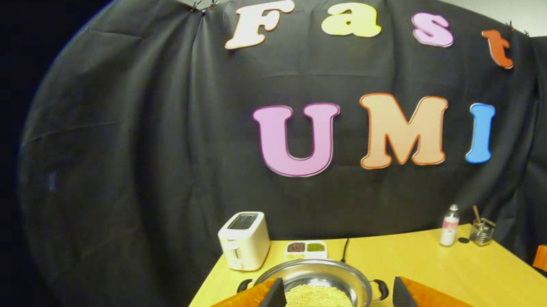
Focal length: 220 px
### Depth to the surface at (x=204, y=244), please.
About 87.8cm

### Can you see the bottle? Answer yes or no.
Yes

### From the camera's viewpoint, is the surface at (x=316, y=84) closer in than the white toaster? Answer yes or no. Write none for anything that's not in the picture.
No

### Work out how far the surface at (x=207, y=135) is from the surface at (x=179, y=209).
About 35.5cm

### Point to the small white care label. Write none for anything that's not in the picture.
none

